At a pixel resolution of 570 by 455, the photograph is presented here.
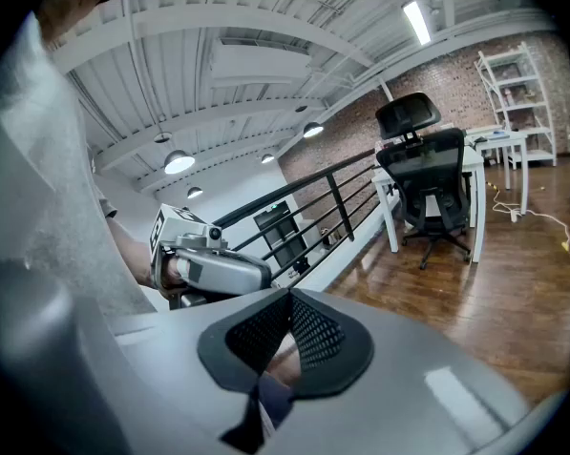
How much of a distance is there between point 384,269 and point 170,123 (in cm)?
358.4

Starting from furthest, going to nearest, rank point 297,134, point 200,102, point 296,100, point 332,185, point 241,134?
1. point 297,134
2. point 241,134
3. point 296,100
4. point 200,102
5. point 332,185

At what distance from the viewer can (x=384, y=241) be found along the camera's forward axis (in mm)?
1379

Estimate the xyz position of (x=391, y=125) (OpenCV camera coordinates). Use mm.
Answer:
(534, -510, 517)

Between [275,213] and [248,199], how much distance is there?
1480 millimetres

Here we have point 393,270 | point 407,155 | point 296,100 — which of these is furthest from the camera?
point 296,100

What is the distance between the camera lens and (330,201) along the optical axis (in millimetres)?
5392

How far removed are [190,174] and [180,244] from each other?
6.143 metres

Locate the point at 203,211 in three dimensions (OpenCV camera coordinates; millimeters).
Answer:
(-3150, -604, 5192)

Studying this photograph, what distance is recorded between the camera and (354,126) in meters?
3.170

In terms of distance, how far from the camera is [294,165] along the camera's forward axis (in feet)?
19.617

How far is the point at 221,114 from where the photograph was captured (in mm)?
2126

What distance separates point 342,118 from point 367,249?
3.902 meters

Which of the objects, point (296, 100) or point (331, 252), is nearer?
point (331, 252)

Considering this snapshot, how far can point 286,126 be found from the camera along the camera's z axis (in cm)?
454.5

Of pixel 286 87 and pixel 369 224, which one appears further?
pixel 286 87

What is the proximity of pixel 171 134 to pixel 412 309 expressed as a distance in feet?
10.251

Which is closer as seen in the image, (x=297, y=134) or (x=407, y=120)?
(x=407, y=120)

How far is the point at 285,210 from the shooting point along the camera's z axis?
7152 mm

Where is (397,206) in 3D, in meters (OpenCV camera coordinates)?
(1.733, -0.309, 1.852)

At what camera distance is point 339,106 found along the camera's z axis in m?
3.073

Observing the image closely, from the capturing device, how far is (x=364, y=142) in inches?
127.27

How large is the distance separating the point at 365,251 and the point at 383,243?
215 mm
